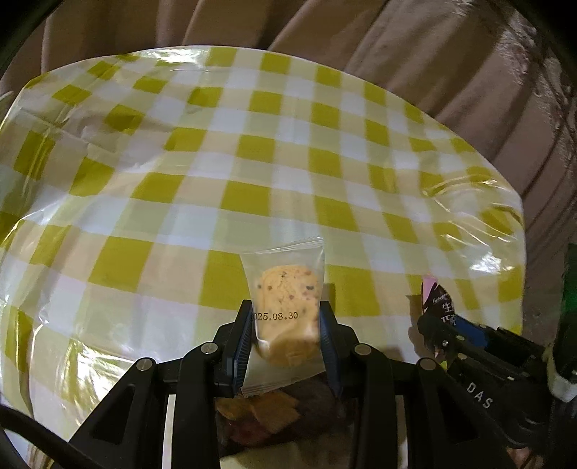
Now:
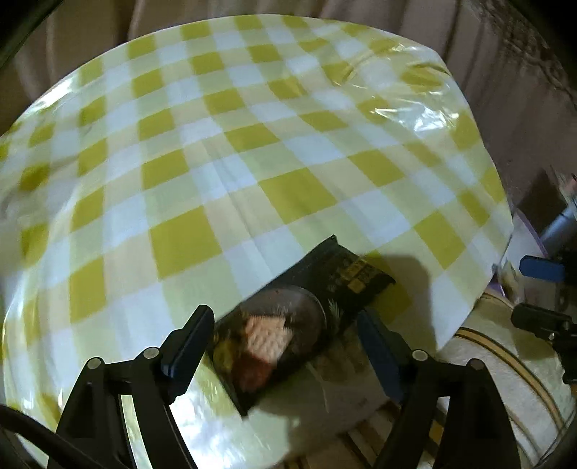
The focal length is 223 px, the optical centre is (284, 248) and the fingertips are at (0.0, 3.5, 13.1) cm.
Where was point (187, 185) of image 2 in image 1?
[261, 230]
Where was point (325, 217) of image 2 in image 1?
[366, 324]
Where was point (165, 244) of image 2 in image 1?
[219, 275]
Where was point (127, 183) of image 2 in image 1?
[207, 188]
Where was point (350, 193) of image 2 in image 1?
[395, 312]
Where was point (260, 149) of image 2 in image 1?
[338, 231]
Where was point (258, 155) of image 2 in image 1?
[335, 236]
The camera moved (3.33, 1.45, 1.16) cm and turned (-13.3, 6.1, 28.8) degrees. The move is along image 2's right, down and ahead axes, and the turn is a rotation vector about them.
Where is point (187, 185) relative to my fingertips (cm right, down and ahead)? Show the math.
Same point in image 1: (261, 230)
Lens distortion: too large to triangulate
Depth ≈ 20.1 cm
Right of the camera ≈ -9.7 cm
Down from the camera ≈ -6.3 cm
Offset = (right, down, depth) − fingertips = (-9.7, -6.3, 20.1) − (0.0, 3.5, 13.1) = (-9.7, -9.8, 7.0) cm
If I closed now, would that point be between the fingertips? no
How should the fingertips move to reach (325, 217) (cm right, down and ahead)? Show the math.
Same point in image 1: (366, 324)
Lens distortion: too large to triangulate
Depth ≈ 19.0 cm
Right of the camera ≈ 3.5 cm
Down from the camera ≈ -2.8 cm
Offset = (right, down, depth) − fingertips = (3.5, -2.8, 19.0) − (0.0, 3.5, 13.1) = (3.5, -6.3, 5.9) cm
If I closed now, would that point be between the fingertips? no
